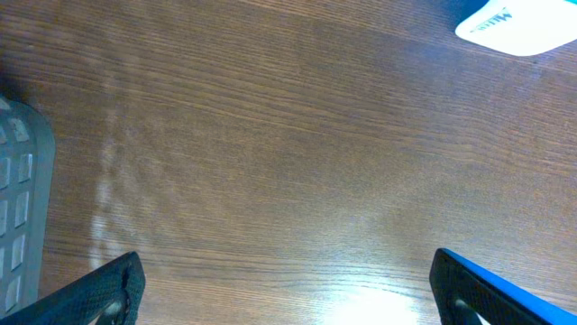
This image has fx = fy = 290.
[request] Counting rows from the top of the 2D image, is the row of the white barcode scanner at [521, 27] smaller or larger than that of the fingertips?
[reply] The row number is smaller for the white barcode scanner at [521, 27].
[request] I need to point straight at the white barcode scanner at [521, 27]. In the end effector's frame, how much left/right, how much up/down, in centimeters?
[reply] Go 19.8 cm to the right and 6.7 cm up.
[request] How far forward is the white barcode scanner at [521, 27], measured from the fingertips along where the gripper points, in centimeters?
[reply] I'd say 20.3 cm.
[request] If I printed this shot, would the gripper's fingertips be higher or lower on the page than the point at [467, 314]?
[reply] In the shot, the gripper's fingertips appear higher than the point at [467, 314].
